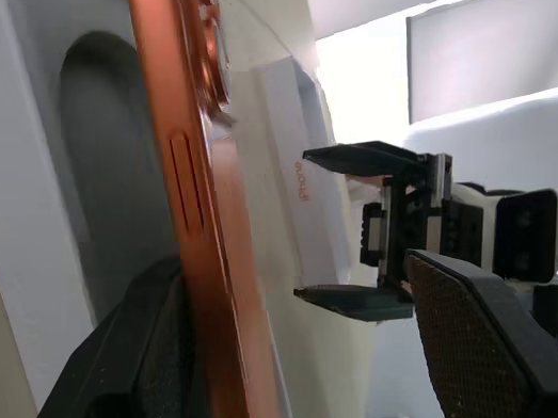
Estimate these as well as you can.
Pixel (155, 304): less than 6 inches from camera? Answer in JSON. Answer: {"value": true}
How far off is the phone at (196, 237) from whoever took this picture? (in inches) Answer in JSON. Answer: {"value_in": 3.1}
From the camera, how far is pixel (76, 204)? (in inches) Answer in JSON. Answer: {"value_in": 3.7}
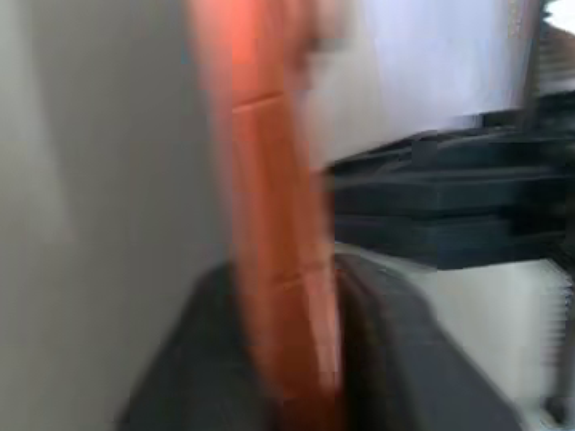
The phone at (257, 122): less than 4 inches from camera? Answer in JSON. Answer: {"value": true}
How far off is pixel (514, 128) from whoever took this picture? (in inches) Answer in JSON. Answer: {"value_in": 6.2}
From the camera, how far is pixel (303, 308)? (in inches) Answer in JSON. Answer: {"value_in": 2.6}
